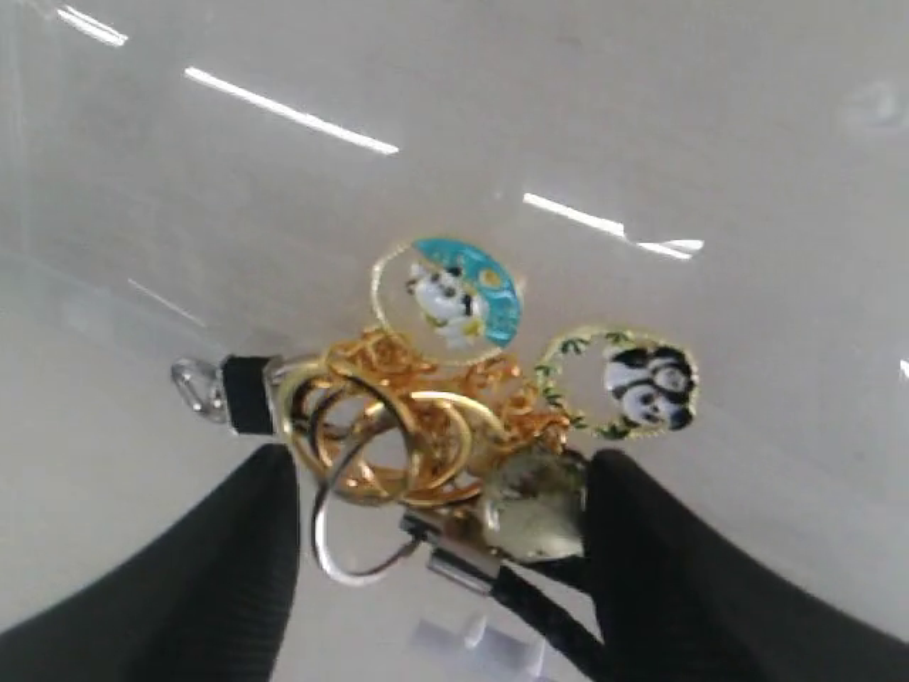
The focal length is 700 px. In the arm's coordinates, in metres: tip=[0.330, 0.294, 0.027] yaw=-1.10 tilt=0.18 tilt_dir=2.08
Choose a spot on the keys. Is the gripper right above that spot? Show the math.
Keys: at (428, 412)
Spot straight below the gripper: (449, 497)
Error right in the image ≈ -0.005 m
Error up in the image ≈ 0.012 m
Image right, in the arm's axes = (cos(yaw), sin(yaw)) = (cos(-1.10), sin(-1.10)) = (0.454, -0.891)
Image up, in the arm's axes = (-sin(yaw), cos(yaw)) = (0.891, 0.454)
Move = error right · image right + error up · image up = -0.005 · (0.454, -0.891) + 0.012 · (0.891, 0.454) = (0.008, 0.010) m
Target = tip + move = (0.330, 0.294) + (0.008, 0.010) = (0.338, 0.304) m
Length of the move = √(0.008² + 0.010²) = 0.013 m
Lined up (within 0.02 m)? 0.013 < 0.02, so yes
